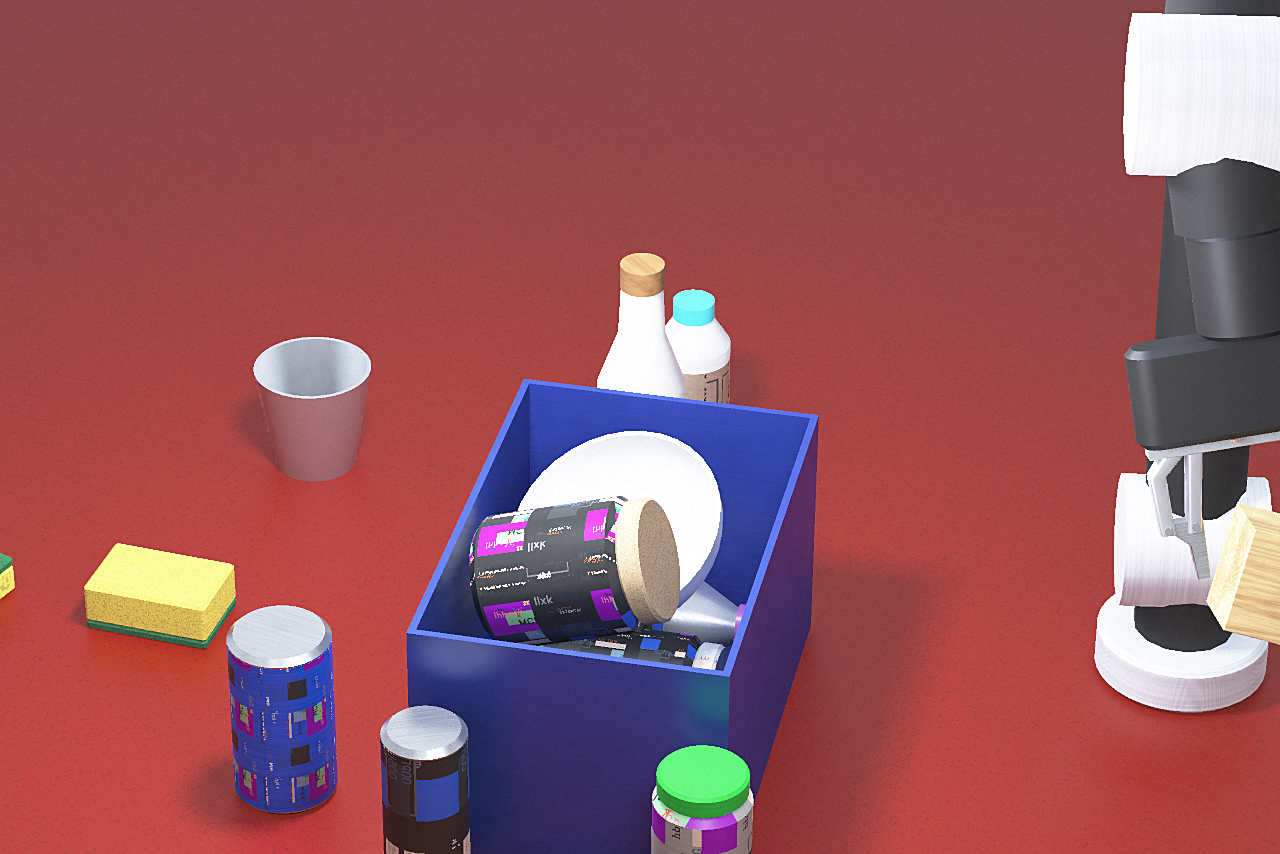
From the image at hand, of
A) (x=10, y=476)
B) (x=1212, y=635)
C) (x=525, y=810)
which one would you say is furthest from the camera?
(x=10, y=476)

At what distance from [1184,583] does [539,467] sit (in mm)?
440

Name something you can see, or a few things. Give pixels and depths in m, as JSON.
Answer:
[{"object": "sponge", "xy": [160, 596], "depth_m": 2.720}, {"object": "can", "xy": [282, 709], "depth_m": 2.527}]

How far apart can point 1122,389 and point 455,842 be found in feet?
2.576

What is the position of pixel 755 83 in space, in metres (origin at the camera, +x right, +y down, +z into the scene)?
(0.098, -0.291, 3.425)

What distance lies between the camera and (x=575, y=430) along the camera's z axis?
2.708 meters

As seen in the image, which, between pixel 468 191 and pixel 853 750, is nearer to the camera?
pixel 853 750

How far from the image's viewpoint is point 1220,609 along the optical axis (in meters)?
2.211

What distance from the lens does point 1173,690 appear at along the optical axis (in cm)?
266.3

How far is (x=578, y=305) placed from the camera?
3114mm

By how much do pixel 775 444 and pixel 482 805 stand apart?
1.103 feet

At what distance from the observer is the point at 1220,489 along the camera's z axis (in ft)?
8.594

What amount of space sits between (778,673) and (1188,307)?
354mm

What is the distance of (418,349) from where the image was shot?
3.057 meters

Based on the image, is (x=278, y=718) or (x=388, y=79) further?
(x=388, y=79)

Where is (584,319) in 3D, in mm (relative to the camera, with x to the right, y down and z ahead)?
(-42, -82, 3096)

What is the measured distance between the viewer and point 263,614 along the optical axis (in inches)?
100.46

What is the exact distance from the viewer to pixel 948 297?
3129 mm
